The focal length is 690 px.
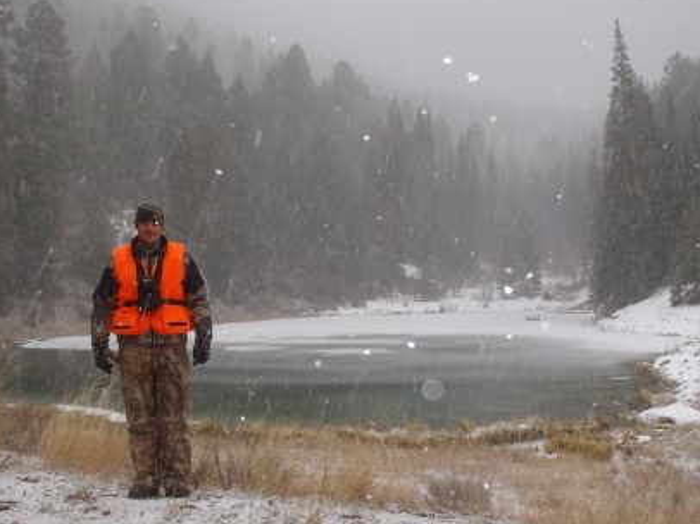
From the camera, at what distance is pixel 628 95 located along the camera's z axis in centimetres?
5490

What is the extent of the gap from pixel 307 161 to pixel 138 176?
75.0 feet

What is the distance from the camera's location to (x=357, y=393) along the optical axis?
20088 millimetres

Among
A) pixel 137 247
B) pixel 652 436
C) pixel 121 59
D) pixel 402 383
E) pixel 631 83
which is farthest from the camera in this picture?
pixel 121 59

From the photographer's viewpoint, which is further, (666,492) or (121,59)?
(121,59)

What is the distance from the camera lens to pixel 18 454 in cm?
700

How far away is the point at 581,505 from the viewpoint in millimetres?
6238

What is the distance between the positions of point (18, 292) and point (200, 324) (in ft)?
134

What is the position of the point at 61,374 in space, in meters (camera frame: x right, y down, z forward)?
(-9.75, 3.81, 23.03)

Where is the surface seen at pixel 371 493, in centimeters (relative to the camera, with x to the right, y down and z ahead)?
(18, 197, 588)

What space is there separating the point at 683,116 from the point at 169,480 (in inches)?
3179

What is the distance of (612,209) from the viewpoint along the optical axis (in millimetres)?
55086

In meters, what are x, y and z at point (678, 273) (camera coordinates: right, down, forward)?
(21.98, 0.75, 46.41)

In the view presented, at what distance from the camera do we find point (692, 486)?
8.33 meters

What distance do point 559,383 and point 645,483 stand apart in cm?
1425

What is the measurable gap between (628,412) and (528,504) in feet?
38.2

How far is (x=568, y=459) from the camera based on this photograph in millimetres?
10876

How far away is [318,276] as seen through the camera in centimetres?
7298

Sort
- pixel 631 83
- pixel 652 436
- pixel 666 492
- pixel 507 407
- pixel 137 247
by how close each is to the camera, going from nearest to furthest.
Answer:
pixel 137 247, pixel 666 492, pixel 652 436, pixel 507 407, pixel 631 83

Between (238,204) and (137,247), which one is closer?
(137,247)

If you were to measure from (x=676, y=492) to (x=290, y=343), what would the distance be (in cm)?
2932

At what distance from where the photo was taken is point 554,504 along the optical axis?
19.9 ft
